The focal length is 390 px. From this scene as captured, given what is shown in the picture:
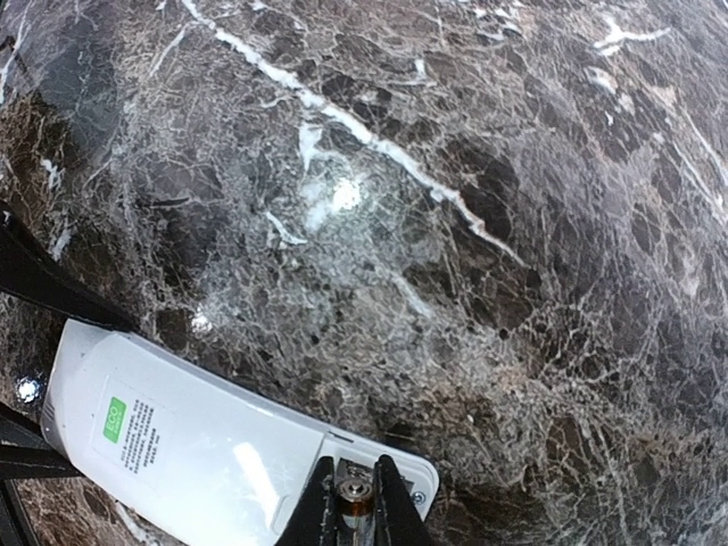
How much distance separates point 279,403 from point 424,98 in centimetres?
12.1

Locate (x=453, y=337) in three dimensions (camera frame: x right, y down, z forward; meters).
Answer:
(0.031, 0.020, 0.117)

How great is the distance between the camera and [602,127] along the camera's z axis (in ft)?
0.416

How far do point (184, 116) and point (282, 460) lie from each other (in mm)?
141

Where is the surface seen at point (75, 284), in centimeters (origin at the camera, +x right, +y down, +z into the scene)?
(-8.9, 0.4, 10.4)

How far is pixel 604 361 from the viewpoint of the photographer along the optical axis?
0.108 meters

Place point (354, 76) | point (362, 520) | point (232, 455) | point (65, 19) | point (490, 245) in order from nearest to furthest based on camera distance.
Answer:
1. point (362, 520)
2. point (232, 455)
3. point (490, 245)
4. point (354, 76)
5. point (65, 19)

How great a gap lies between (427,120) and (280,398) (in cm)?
11.0

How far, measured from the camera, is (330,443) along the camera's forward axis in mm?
99

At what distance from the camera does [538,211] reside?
4.83 inches

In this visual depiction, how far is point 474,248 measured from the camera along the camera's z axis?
0.122 m

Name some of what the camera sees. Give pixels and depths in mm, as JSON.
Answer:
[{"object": "battery", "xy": [356, 489], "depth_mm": 78}]

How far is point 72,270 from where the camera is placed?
0.139 m

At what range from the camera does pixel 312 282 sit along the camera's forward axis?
126mm

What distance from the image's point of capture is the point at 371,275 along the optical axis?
12.4cm

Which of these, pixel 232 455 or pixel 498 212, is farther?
pixel 498 212

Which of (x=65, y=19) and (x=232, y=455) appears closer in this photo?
(x=232, y=455)

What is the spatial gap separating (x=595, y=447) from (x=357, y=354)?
0.282 feet
